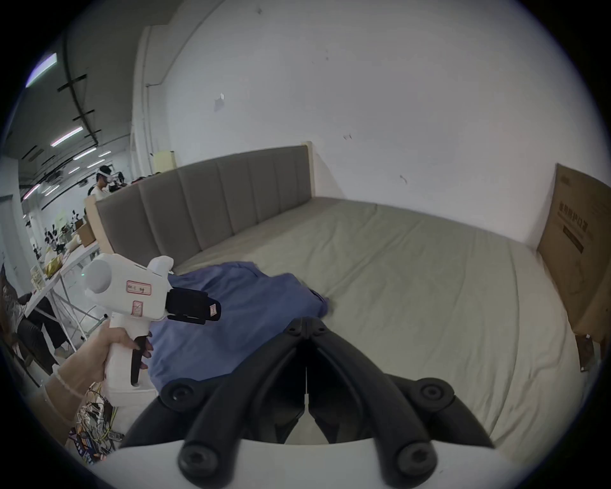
The spot at 325,278 to the spot at 148,201, how far?
A) 0.318 m B) 1.253 m C) 2.489 m D) 0.631 m
Answer: D) 0.631 m
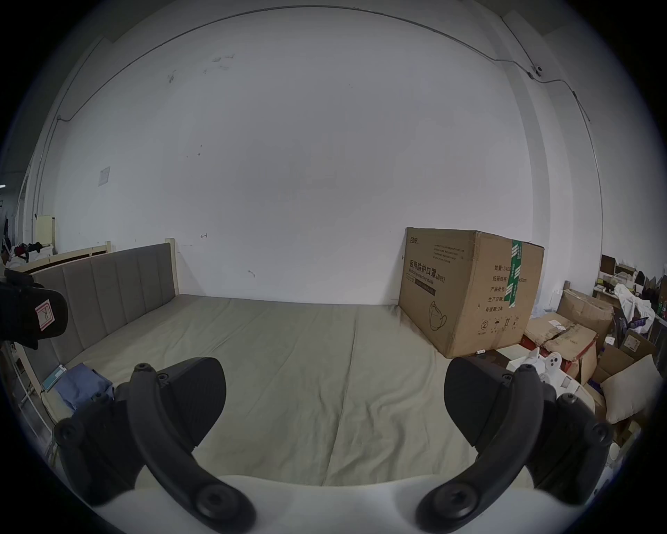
The spot at 469,290 to the spot at 386,284, how far?
A) 1.061 m B) 0.631 m C) 0.375 m
Answer: B) 0.631 m
